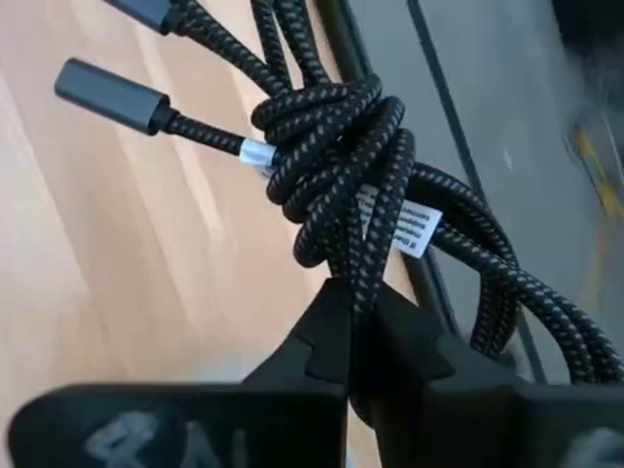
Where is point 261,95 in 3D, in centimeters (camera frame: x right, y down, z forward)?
(-4.1, -11.2, 34.0)

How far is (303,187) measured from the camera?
0.108 m

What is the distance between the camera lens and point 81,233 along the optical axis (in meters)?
0.255

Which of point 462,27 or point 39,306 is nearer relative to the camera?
point 39,306

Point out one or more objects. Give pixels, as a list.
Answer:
- black braided coiled USB-C cable (342,143)

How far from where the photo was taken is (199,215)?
0.982 ft

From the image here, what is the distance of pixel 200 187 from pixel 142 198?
42mm

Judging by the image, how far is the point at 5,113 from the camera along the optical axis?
0.241 meters

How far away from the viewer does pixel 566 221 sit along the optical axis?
187.5 cm

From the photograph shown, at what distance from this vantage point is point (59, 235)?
0.815 feet

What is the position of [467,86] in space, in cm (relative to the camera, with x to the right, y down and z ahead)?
(59.4, -56.6, 162.4)

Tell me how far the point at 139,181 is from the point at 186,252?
5.7 cm

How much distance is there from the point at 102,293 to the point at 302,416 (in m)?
0.259

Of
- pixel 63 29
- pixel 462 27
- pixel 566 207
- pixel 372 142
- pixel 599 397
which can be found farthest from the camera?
pixel 566 207

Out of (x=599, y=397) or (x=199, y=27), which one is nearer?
(x=599, y=397)

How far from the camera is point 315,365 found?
65mm

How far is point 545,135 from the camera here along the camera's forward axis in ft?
6.112

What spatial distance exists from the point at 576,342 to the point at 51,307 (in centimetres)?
25.8
